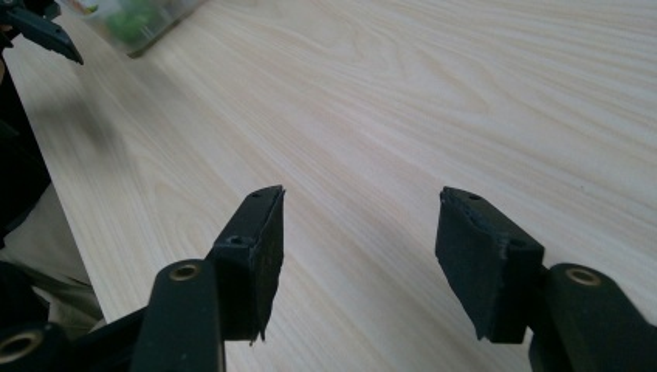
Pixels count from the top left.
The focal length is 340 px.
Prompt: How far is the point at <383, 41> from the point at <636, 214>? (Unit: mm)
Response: 173 millimetres

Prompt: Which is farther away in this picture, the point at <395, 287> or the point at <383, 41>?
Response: I think the point at <383, 41>.

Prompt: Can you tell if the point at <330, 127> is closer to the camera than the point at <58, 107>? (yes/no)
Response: Yes

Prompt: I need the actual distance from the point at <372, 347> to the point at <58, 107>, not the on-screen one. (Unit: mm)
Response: I get 382 millimetres.

